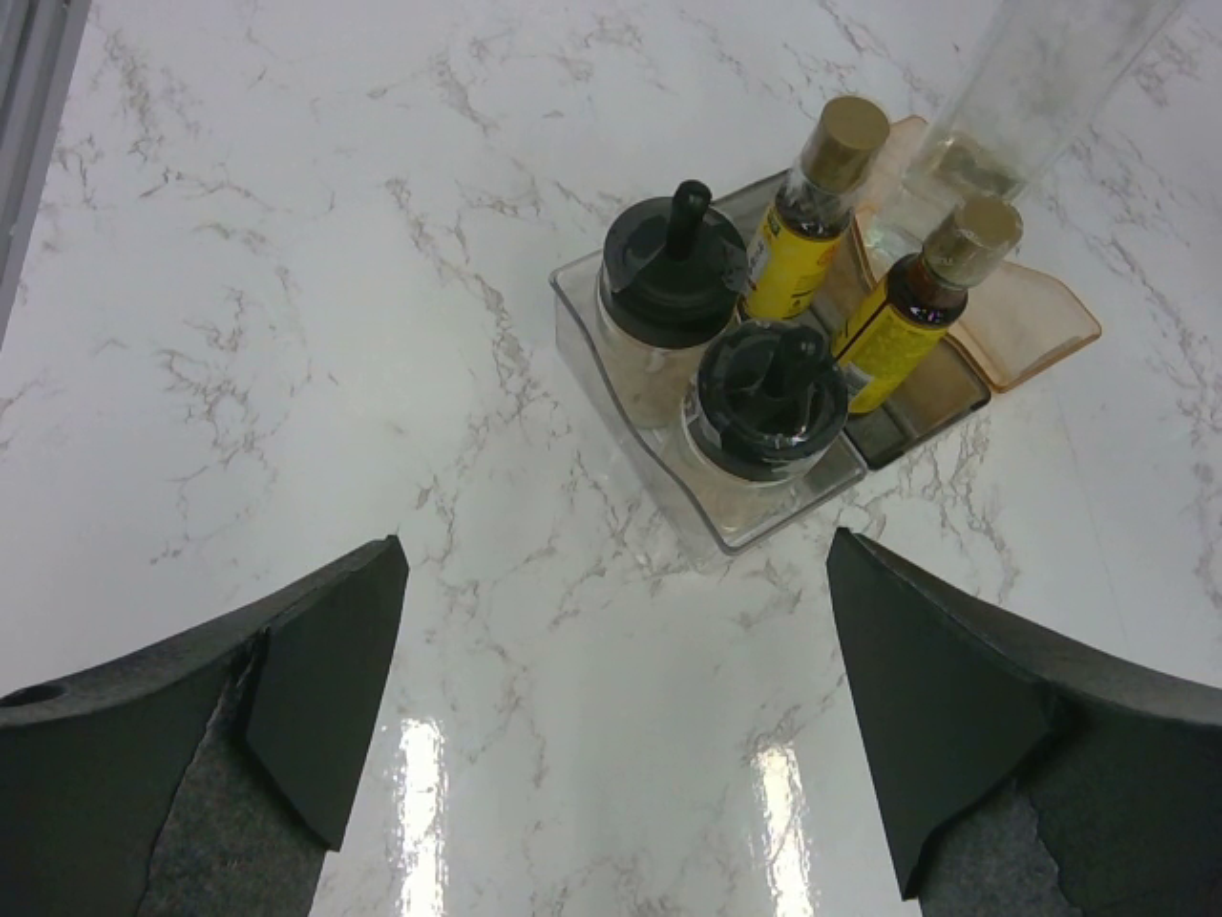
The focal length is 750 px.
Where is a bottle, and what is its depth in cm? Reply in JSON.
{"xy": [804, 224], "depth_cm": 32.9}
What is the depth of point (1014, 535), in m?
0.408
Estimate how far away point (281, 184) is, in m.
0.434
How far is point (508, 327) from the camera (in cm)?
41.8
